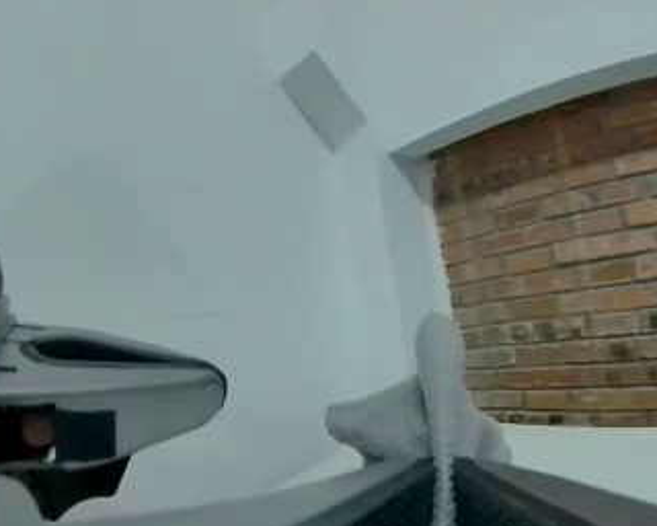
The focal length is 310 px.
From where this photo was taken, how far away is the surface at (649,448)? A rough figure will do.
It's 0.22 m away.
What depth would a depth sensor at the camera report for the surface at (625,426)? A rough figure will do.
Roughly 0.40 m from the viewpoint.
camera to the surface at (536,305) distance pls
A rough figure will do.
Looks like 0.60 m.
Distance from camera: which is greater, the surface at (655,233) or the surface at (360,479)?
The surface at (655,233) sits farther back.
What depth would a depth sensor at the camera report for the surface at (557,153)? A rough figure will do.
I'd say 0.58 m.
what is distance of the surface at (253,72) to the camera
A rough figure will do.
About 0.77 m.
